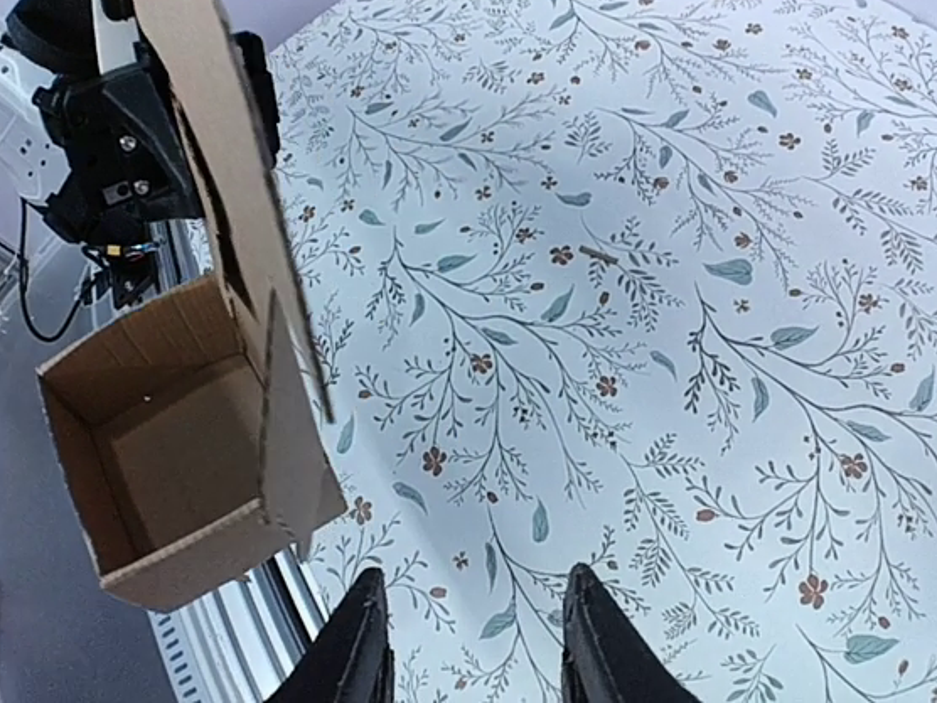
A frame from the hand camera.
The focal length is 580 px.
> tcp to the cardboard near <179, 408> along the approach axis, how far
approx. 5.4 in
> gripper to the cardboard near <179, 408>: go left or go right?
left
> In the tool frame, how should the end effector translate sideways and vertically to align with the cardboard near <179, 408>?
5.3 in left / 2.5 in down
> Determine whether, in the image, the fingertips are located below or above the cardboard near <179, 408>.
below
